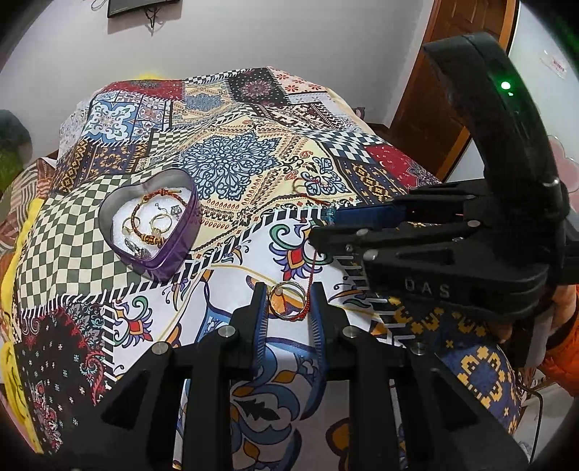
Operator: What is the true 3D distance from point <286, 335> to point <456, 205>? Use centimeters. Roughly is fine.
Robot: 13 cm
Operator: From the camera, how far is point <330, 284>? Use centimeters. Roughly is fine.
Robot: 14 cm
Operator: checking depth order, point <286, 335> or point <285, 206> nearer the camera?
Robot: point <286, 335>
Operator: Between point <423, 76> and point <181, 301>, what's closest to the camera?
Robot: point <181, 301>
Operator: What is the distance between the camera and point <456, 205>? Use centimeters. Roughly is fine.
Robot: 11 cm
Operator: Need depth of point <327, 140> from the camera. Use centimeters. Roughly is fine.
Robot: 28 cm
